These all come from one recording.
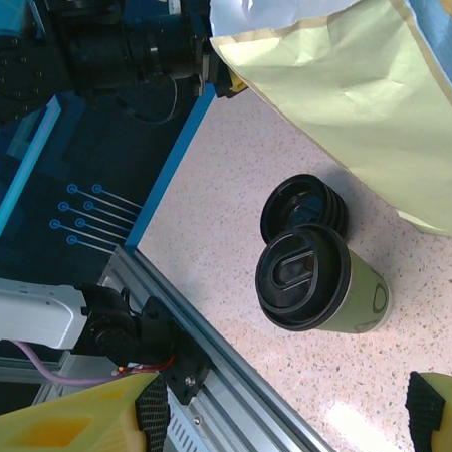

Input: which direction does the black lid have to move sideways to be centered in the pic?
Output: left
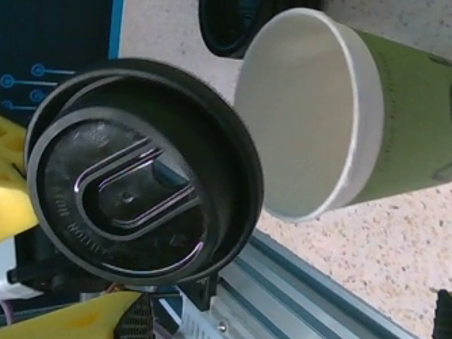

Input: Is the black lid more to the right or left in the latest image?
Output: left
